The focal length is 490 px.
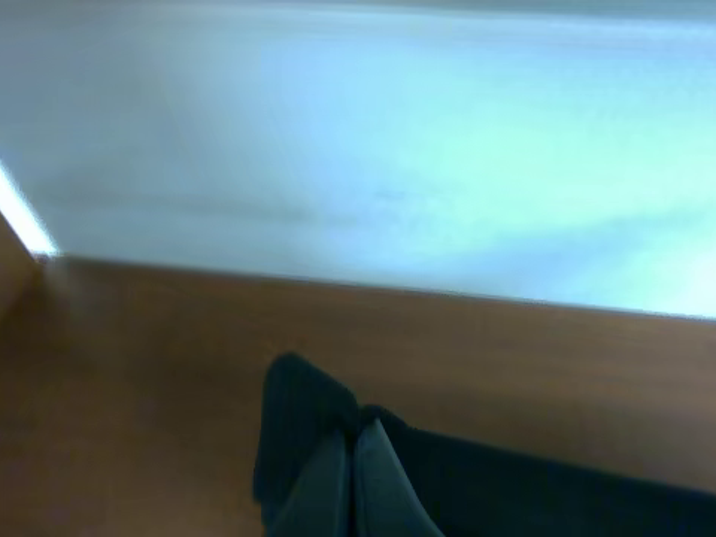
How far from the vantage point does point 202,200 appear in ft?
2.06

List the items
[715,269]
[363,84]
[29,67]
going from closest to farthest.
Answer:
[363,84]
[29,67]
[715,269]

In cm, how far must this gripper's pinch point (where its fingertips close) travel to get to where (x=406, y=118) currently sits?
45.2

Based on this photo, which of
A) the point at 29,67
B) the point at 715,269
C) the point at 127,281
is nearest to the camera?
the point at 29,67

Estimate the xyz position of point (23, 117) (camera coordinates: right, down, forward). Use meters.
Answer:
(-0.393, -0.177, 0.562)

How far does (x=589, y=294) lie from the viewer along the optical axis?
0.67 m

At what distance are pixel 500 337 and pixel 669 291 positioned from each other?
23.2 cm

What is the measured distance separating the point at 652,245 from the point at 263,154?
480mm

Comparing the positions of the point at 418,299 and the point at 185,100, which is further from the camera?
the point at 418,299

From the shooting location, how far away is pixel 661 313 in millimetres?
676

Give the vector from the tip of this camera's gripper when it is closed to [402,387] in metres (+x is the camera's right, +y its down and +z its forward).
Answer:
(0.055, 0.113, 0.506)

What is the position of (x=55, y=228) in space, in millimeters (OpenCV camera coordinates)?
(-445, -58, 707)

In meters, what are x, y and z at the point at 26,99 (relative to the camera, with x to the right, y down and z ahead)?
(-0.377, -0.192, 0.544)

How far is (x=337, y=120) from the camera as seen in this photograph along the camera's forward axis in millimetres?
514

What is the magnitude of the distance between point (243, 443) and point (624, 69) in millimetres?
546

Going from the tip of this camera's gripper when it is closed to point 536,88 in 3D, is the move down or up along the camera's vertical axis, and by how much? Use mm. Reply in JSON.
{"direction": "up", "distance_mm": 205}

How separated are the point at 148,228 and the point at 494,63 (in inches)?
19.73

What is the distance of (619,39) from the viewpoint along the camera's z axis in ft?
1.37

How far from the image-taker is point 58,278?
718 millimetres

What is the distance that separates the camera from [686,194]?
1.728ft

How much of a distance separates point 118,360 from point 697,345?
0.77 metres

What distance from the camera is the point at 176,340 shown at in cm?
64.6

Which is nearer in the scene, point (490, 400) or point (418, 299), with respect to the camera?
point (490, 400)

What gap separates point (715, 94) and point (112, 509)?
2.366ft

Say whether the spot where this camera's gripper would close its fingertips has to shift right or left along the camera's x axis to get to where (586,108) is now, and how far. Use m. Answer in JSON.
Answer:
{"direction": "right", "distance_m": 0.224}

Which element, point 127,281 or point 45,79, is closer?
point 45,79

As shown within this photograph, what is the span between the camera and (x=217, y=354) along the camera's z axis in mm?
632
